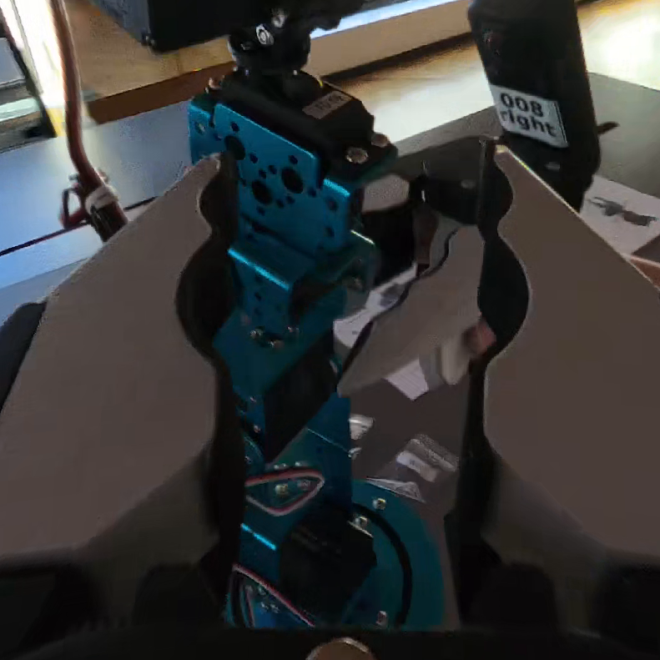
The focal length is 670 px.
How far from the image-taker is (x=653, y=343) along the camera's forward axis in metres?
0.084

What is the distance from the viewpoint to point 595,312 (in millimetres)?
89

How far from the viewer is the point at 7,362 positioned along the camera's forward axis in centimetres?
8.7

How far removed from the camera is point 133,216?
1.628 m

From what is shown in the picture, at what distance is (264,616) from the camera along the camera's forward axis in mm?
334

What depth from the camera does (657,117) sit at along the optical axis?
0.899 meters

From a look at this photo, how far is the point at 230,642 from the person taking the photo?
58 mm

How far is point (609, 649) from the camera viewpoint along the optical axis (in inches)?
2.22
